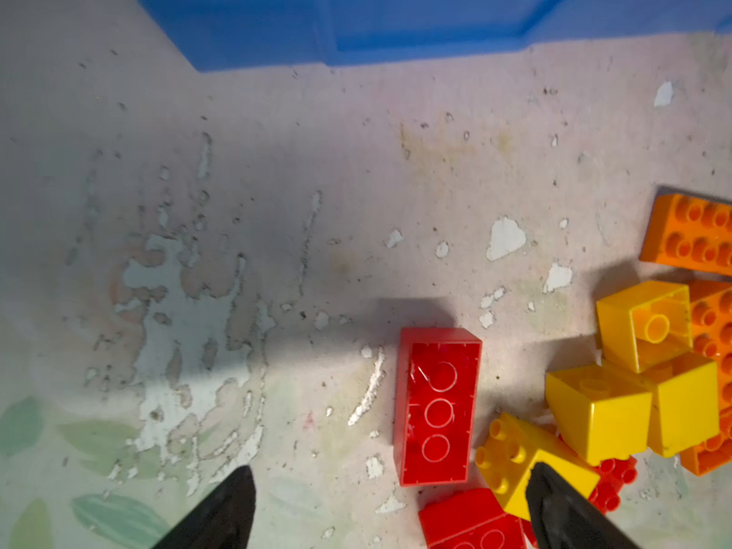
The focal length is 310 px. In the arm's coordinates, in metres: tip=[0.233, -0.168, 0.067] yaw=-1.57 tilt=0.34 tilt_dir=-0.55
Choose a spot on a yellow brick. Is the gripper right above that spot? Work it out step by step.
Yellow brick: pixel (600, 406)
Going straight down, the gripper lands at: (370, 384)
Error right in the picture ~ 0.099 m
Error up in the picture ~ -0.005 m
Picture right, in the arm's axes = (cos(yaw), sin(yaw)) = (cos(-1.57), sin(-1.57)) = (0.001, -1.000)
Picture up, in the arm's axes = (-sin(yaw), cos(yaw)) = (1.000, 0.001)
Move = error right * picture right + error up * picture up = 0.099 * (0.001, -1.000) + (-0.005) * (1.000, 0.001) = (-0.005, -0.099) m
New position = tip + move = (0.233, -0.168) + (-0.005, -0.099) = (0.228, -0.267) m
Length of the move = sqrt((-0.005)**2 + (-0.099)**2) = 0.099 m
Lined up (within 0.02 m)? 0.099 >= 0.02, so no
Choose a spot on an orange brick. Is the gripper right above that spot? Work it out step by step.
Orange brick: pixel (710, 237)
Going straight down, the gripper lands at: (370, 384)
Error right in the picture ~ 0.169 m
Error up in the picture ~ 0.065 m
Picture right, in the arm's axes = (cos(yaw), sin(yaw)) = (cos(-1.57), sin(-1.57)) = (0.001, -1.000)
Picture up, in the arm's axes = (-sin(yaw), cos(yaw)) = (1.000, 0.001)
Move = error right * picture right + error up * picture up = 0.169 * (0.001, -1.000) + 0.065 * (1.000, 0.001) = (0.065, -0.169) m
New position = tip + move = (0.233, -0.168) + (0.065, -0.169) = (0.298, -0.337) m
Length of the move = sqrt(0.065**2 + (-0.169)**2) = 0.181 m
Lined up (within 0.02 m)? 0.181 >= 0.02, so no
